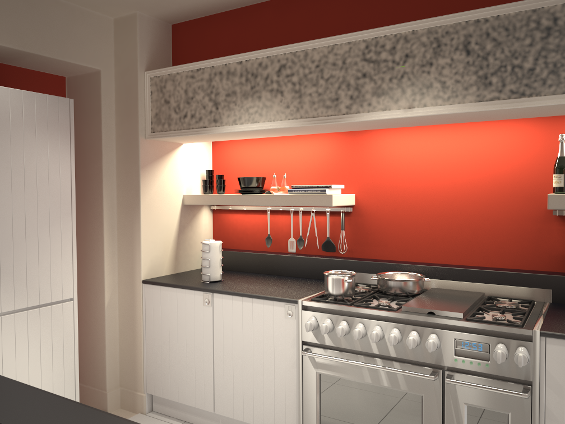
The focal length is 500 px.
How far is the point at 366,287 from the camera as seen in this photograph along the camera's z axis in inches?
132

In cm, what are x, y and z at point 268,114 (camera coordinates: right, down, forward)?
(-9, -62, 317)

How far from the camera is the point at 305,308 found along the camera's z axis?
303cm

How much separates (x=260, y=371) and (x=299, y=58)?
6.51ft

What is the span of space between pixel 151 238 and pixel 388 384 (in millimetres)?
2061

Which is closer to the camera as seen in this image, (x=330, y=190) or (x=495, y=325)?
(x=495, y=325)

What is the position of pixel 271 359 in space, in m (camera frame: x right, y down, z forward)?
(-0.07, 0.93, 3.15)

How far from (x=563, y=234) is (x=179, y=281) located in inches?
101

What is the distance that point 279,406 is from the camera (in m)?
3.13

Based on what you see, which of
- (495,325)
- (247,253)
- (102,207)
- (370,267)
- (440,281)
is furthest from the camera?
(247,253)

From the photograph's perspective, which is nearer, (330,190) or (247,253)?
(330,190)

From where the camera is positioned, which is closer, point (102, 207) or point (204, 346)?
point (204, 346)

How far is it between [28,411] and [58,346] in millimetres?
1819

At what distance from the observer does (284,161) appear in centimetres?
400

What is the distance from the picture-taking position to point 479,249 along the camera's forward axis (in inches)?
127

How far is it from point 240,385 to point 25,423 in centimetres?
203

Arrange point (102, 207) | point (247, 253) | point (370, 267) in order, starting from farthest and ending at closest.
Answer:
point (247, 253), point (102, 207), point (370, 267)

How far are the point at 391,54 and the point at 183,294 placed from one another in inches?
83.0

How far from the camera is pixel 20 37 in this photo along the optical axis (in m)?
3.19

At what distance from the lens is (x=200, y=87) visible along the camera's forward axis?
3.46m

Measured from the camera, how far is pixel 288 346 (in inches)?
121

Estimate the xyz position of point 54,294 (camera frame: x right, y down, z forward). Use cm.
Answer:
(-142, 51, 310)

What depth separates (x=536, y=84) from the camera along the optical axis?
7.73 ft
